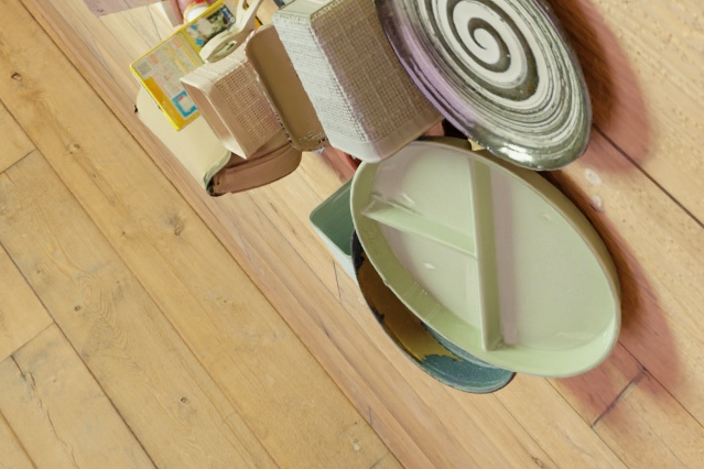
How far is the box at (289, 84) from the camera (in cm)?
94.9
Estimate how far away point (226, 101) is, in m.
0.983
